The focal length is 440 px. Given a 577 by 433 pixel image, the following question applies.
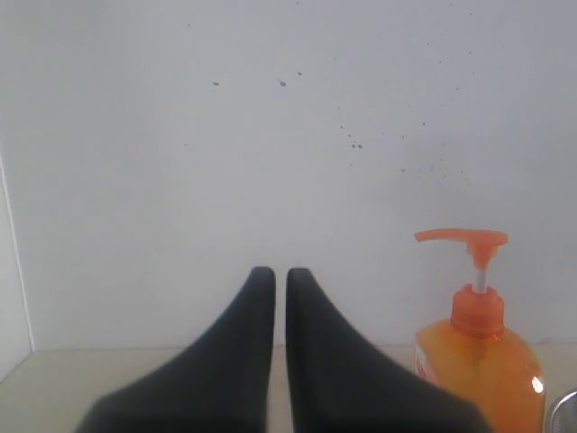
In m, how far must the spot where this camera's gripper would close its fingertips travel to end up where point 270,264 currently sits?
0.543

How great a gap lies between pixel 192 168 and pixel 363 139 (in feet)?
0.794

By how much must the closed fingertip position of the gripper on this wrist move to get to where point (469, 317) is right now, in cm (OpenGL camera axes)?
(12.6, -5.3, -19.3)

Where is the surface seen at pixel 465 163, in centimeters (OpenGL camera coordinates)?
(24.7, 4.5, -61.6)

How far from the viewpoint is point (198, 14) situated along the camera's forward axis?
57.5 cm

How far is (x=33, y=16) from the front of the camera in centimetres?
57.9

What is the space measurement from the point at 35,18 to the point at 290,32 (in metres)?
0.330

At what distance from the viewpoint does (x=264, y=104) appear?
60.2 cm

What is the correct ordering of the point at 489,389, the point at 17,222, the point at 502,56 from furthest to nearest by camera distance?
1. the point at 17,222
2. the point at 502,56
3. the point at 489,389

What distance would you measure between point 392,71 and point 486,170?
0.189m

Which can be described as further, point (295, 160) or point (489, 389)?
point (295, 160)

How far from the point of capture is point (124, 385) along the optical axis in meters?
0.601

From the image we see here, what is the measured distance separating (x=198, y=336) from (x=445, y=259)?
391 mm

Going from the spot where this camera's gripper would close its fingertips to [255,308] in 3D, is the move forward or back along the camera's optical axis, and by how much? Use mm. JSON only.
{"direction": "back", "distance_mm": 29}

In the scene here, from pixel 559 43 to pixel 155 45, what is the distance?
0.520 meters

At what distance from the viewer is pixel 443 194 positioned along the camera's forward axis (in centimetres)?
62.8

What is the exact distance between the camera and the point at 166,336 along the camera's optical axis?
68.8cm

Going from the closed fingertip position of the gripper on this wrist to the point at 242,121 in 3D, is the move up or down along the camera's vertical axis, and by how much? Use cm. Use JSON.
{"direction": "up", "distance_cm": 13.5}

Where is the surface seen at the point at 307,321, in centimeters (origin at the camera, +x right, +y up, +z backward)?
(0.4, -2.4, -8.7)

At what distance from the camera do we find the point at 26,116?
2.001 ft

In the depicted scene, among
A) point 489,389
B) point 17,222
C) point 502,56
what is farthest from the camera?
point 17,222

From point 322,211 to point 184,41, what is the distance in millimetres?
296

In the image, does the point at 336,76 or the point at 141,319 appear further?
the point at 141,319

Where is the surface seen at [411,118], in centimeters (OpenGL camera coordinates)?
(16.9, 10.5, -60.3)

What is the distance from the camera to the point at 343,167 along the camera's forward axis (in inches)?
24.47

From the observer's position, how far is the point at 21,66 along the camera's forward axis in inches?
23.40
